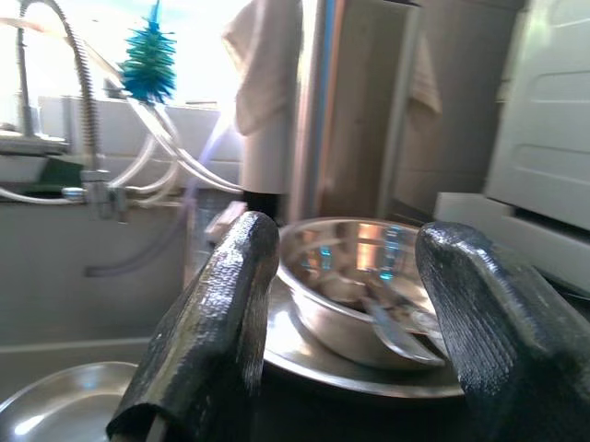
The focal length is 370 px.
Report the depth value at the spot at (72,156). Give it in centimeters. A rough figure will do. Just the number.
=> 50
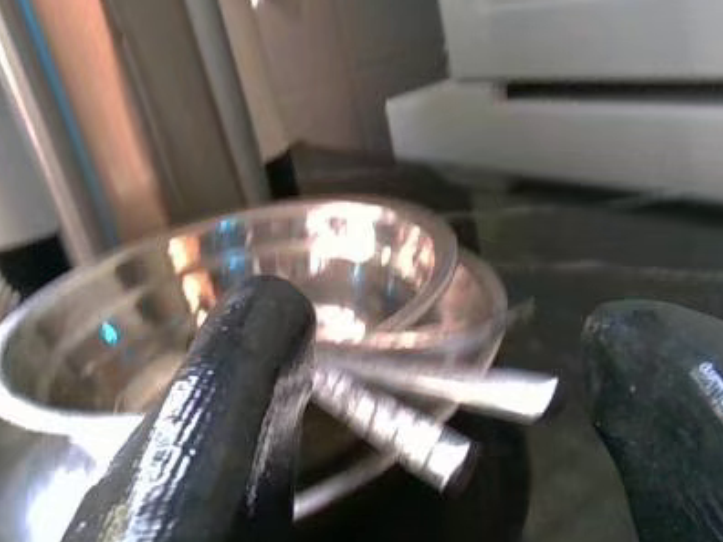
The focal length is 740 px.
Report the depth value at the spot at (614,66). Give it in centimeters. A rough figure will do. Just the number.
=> 43
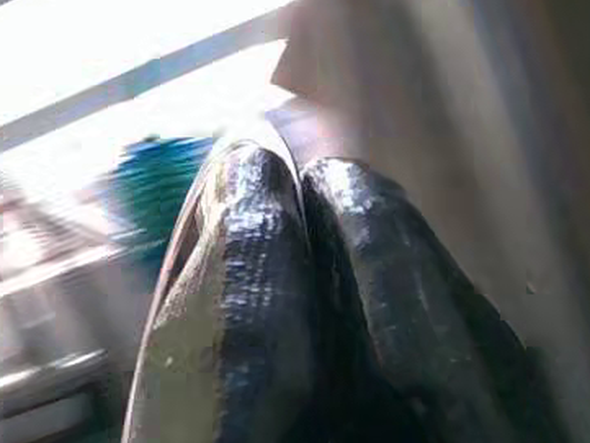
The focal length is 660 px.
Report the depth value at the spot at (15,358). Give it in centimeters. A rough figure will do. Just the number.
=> 50
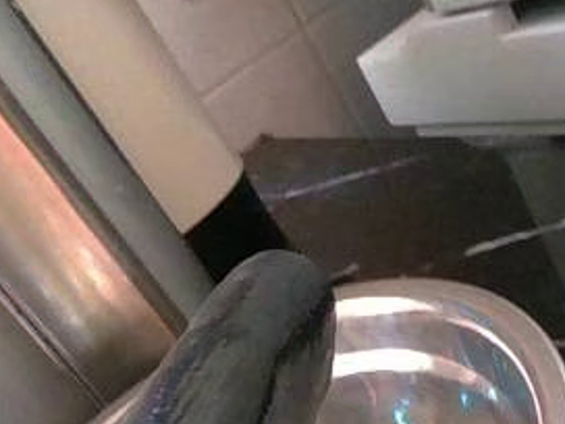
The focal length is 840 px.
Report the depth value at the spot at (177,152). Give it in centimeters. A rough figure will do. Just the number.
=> 40
